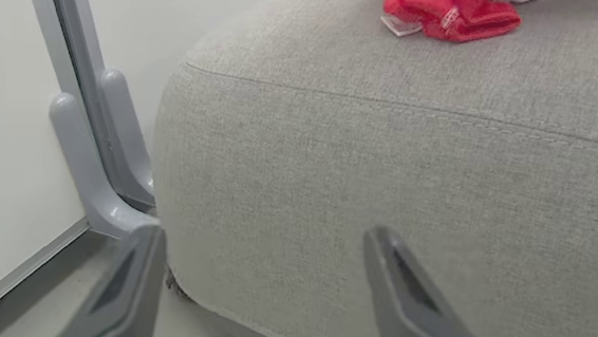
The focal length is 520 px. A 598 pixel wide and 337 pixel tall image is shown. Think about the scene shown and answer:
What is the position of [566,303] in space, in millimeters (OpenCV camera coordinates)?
(141, 71, 271)

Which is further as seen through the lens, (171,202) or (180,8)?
(180,8)

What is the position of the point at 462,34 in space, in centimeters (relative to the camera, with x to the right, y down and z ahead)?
(9.8, -8.0, 32.0)

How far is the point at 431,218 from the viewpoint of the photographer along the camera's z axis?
0.971 feet

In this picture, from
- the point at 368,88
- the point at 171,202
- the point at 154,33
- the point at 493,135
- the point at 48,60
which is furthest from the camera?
the point at 154,33

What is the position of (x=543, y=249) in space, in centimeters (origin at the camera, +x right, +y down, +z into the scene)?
(12.7, 4.2, 26.8)

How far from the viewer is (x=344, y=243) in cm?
33.5

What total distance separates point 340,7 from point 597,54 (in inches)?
7.03

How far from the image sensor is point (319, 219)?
13.35 inches

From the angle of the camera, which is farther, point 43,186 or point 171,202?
point 43,186

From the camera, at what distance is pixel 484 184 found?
0.28m

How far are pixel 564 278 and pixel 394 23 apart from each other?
0.18 metres

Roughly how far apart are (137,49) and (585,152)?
579mm

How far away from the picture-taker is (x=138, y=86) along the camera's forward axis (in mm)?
710

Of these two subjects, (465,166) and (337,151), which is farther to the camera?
(337,151)

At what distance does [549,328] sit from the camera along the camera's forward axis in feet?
0.92

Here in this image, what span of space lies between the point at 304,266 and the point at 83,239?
50.2cm

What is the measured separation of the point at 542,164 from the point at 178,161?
0.26 meters

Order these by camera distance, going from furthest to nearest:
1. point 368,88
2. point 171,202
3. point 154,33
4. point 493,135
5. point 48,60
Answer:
point 154,33 > point 48,60 > point 171,202 > point 368,88 > point 493,135

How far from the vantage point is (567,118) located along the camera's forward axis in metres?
0.27

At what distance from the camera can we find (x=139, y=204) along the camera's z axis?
0.72m

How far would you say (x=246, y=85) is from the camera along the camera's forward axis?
362 mm
